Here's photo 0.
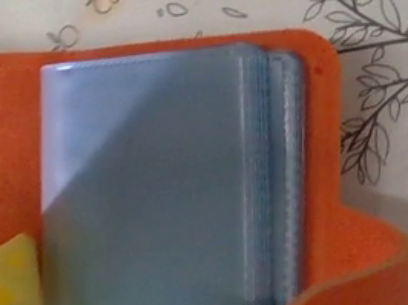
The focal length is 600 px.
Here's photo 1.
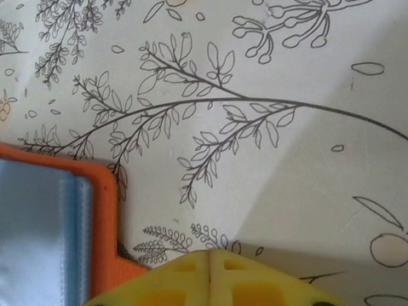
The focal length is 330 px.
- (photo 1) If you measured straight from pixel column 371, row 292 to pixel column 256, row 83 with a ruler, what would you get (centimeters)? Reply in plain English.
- A string stretched from pixel column 371, row 292 to pixel column 256, row 83 would measure 5.8 centimeters.
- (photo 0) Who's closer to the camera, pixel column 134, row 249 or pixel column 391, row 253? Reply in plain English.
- Of pixel column 134, row 249 and pixel column 391, row 253, nearest the camera position is pixel column 391, row 253.
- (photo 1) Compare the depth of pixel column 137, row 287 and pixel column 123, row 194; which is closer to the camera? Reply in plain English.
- From the camera's viewpoint, the closer of pixel column 137, row 287 and pixel column 123, row 194 is pixel column 137, row 287.
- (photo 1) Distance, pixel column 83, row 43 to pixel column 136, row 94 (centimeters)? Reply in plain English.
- Measured in 3D, the distance from pixel column 83, row 43 to pixel column 136, row 94 is 3.1 centimeters.
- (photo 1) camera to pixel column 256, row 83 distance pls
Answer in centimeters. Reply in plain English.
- The camera sees pixel column 256, row 83 at a depth of 8.8 centimeters.
